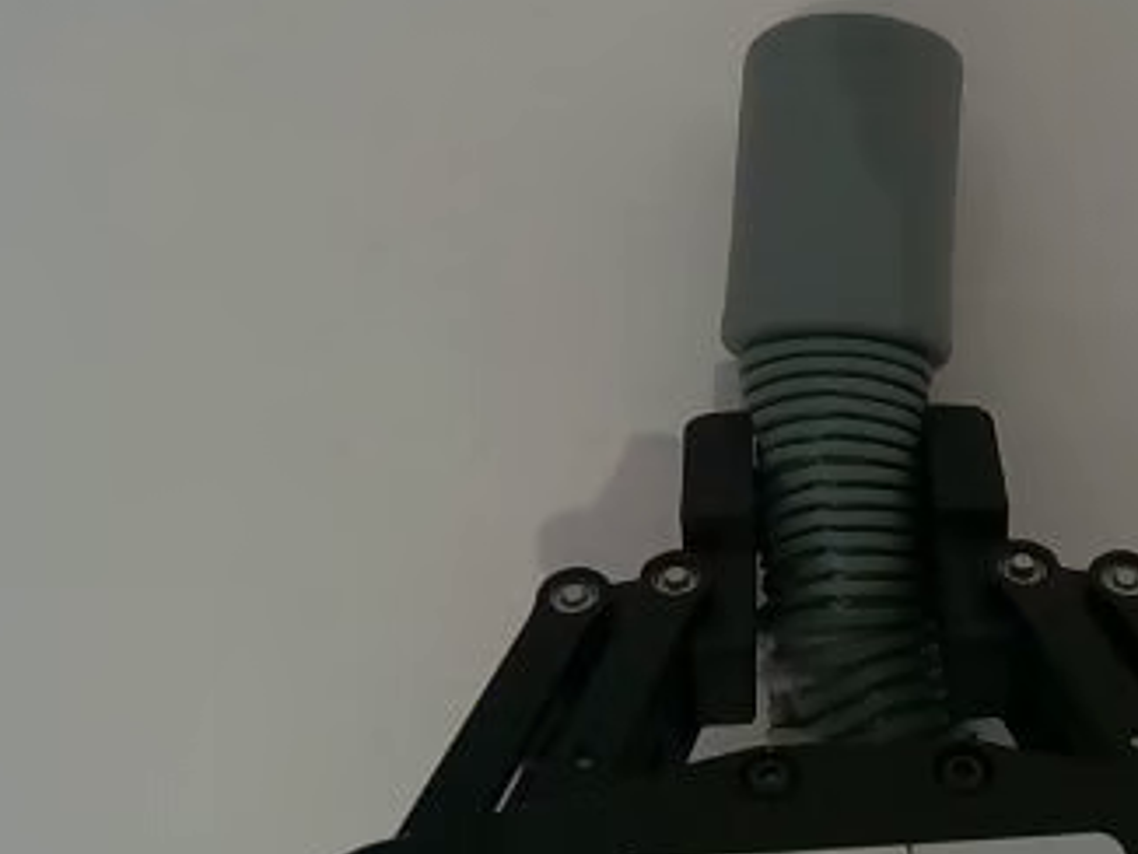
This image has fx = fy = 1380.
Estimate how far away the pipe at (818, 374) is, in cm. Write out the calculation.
Real size ≈ 2.3 cm
Edge pixels: (739, 373), (928, 377)
Apparent size = √((928 − 739)² + (377 − 373)²) = 189 px
Depth = focal length × real size ÷ apparent size = 1380 × 2.3 ÷ 189 = 16.8 cm
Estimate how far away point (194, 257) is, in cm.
20.0
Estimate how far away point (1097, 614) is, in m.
0.15
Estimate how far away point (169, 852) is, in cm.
18.2
